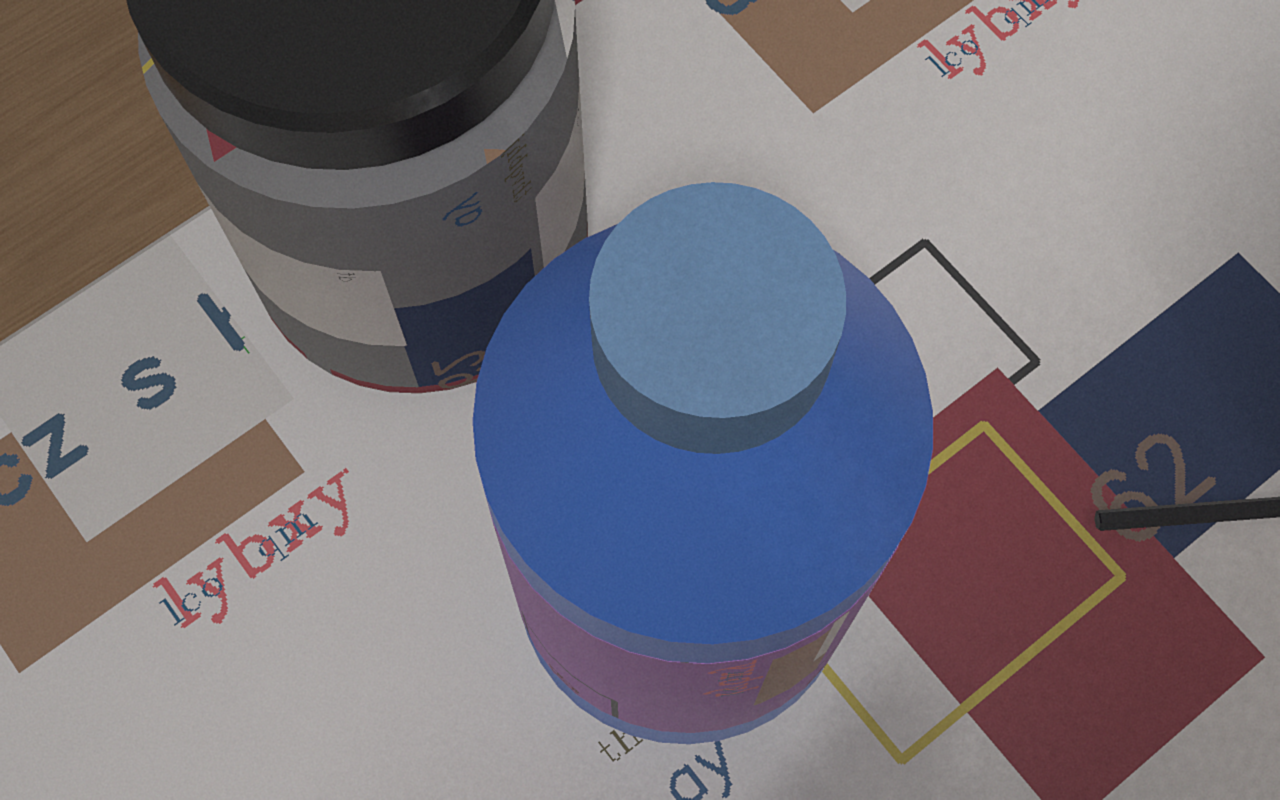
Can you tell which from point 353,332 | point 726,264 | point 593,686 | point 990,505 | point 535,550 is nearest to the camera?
point 726,264

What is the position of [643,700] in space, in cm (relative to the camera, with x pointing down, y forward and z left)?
(4.9, 26.0, -0.1)

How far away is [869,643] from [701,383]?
14.0cm

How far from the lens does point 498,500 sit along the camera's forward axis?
0.217 m

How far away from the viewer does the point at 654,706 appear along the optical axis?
26.3 centimetres

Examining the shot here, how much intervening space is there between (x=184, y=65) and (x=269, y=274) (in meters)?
0.058

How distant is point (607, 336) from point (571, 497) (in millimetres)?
31

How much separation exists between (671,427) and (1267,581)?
0.177 metres

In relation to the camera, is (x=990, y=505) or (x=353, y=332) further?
(x=990, y=505)

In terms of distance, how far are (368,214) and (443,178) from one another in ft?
0.043

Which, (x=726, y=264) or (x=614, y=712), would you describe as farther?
(x=614, y=712)

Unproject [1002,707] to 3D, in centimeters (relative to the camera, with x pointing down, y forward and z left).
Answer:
(5.9, 30.3, -6.9)

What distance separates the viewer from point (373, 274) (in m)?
0.265

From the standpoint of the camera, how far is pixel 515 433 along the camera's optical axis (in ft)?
0.700

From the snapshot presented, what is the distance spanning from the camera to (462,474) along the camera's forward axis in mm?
319

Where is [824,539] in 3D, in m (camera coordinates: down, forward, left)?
(0.018, 0.208, -0.024)

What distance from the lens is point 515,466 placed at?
0.701 feet

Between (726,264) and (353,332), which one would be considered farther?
(353,332)

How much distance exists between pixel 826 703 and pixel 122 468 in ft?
0.483

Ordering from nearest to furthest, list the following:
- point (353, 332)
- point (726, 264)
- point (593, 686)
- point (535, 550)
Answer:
point (726, 264), point (535, 550), point (593, 686), point (353, 332)

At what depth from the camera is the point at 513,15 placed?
0.231 m

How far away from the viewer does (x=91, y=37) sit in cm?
110.4

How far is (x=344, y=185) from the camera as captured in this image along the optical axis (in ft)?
0.790
